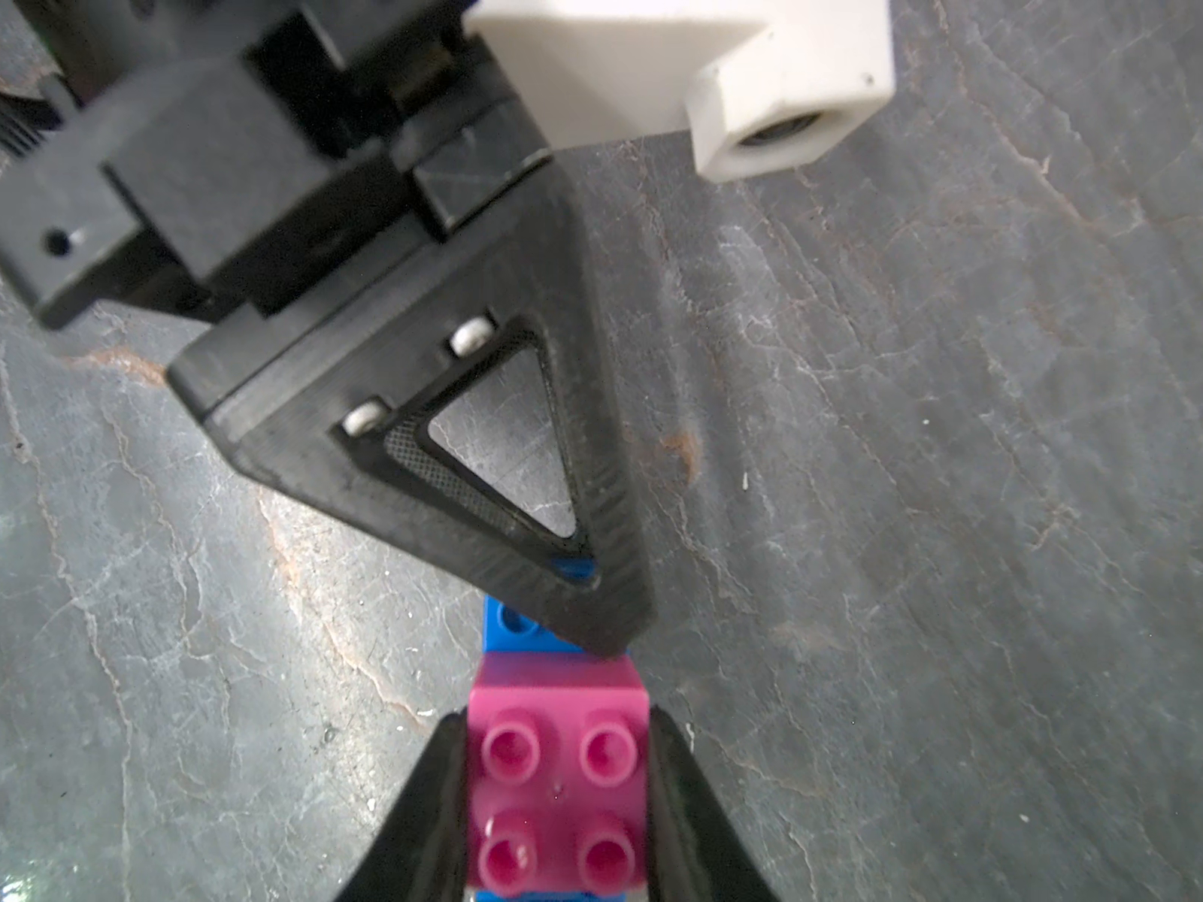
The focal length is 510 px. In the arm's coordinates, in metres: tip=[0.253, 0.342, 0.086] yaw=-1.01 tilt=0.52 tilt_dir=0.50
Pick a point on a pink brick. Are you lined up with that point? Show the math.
Pink brick: at (556, 789)
Going straight down, the gripper lands at: (559, 738)
Gap right in the image: about -0.001 m
Gap up in the image: about -0.003 m
Image right, in the arm's axes = (cos(yaw), sin(yaw)) = (cos(-1.01), sin(-1.01)) = (0.532, -0.847)
Image up, in the arm's axes = (-sin(yaw), cos(yaw)) = (0.847, 0.532)
Move = gap right * image right + gap up * image up = -0.001 * (0.532, -0.847) + (-0.003) * (0.847, 0.532) = (-0.003, -0.001) m
Goal = tip + move = (0.253, 0.342) + (-0.003, -0.001) = (0.250, 0.341) m
Distance to move = sqrt((-0.003)^2 + (-0.001)^2) = 0.003 m
Lined up (within 0.02 m)? 0.003 < 0.02, so yes
